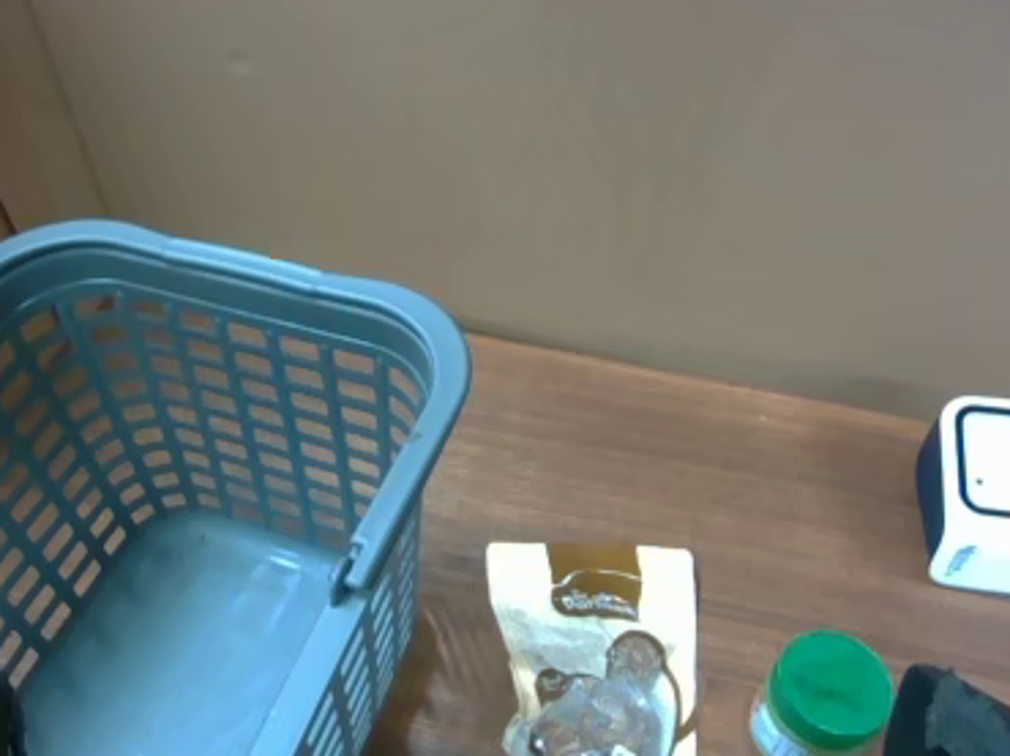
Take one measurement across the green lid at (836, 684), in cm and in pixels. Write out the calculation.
Real size ≈ 6.8 cm
Edge pixels: (803, 737), (861, 645)
Size in the image = √((861 − 803)² + (737 − 645)²) = 109 px
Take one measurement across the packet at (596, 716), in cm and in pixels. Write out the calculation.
Real size ≈ 12.2 cm
Edge pixels: (513, 719), (693, 714)
Size in the image = √((693 − 513)² + (719 − 714)²) = 180 px
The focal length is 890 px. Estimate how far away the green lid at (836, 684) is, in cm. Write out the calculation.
Depth = focal length × real size ÷ size in the image = 890 × 6.8 ÷ 109 = 55.5 cm
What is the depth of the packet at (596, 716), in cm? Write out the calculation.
Depth = focal length × real size ÷ size in the image = 890 × 12.2 ÷ 180 = 60.3 cm
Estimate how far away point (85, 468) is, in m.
0.60
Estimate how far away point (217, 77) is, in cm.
73.1
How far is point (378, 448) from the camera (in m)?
0.55
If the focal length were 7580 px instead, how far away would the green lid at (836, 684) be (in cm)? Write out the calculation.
Depth = focal length × real size ÷ size in the image = 7580 × 6.8 ÷ 109 = 472.9 cm
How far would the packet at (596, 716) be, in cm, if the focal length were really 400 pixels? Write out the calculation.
Depth = focal length × real size ÷ size in the image = 400 × 12.2 ÷ 180 = 27.1 cm
